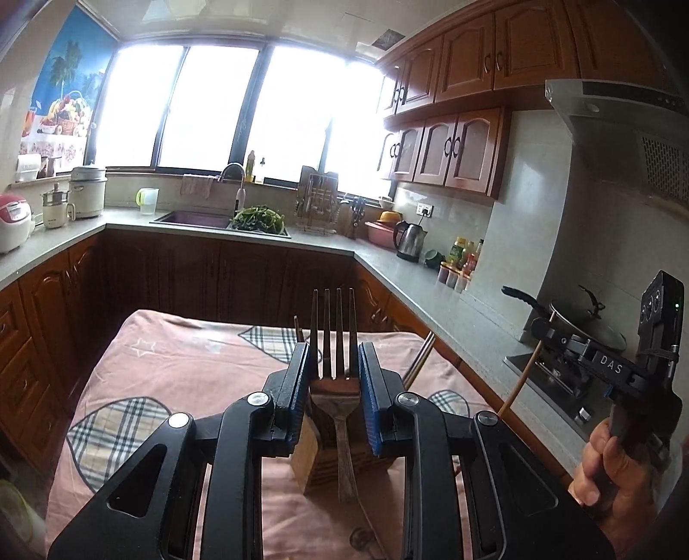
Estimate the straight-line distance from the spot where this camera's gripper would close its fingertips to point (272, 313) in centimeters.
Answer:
141.4

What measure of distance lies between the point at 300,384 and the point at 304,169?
1784 mm

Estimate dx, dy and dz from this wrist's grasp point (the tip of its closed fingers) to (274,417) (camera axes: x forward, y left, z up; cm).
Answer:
(-5.6, 1.8, -0.8)

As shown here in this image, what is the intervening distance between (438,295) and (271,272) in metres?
0.850

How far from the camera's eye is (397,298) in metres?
1.025

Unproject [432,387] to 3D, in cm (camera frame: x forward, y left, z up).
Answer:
(54.7, -23.3, -24.0)

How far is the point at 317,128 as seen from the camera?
73.10 inches

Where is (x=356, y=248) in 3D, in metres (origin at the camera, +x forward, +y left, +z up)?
(1.575, -0.148, 0.201)

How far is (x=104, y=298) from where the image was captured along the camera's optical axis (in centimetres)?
111.8

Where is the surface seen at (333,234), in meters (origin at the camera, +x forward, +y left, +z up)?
(1.827, -0.011, 0.332)

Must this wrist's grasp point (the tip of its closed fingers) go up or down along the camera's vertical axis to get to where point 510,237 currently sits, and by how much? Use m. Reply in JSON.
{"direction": "up", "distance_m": 0.209}

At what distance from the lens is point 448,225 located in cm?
152.1

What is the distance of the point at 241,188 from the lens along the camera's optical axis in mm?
1577

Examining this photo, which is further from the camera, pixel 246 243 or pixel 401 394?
pixel 246 243

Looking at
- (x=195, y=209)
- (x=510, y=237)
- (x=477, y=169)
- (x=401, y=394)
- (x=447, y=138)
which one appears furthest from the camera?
(x=195, y=209)

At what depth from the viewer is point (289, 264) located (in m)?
1.413

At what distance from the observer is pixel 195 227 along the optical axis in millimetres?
1266

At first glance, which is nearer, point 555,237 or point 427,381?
point 427,381

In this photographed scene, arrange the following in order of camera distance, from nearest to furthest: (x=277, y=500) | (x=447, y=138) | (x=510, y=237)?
(x=277, y=500) < (x=510, y=237) < (x=447, y=138)

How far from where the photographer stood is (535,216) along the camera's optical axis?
28.83 inches

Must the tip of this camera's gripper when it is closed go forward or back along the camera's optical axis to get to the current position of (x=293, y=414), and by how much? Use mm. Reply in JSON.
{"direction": "back", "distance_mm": 55}

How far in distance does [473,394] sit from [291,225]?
1.563 meters

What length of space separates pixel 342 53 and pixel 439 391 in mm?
2353

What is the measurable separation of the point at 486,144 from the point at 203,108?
1937 millimetres

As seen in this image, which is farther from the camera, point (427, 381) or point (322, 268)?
point (322, 268)

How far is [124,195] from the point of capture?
144.5cm

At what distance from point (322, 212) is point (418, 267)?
0.725 meters
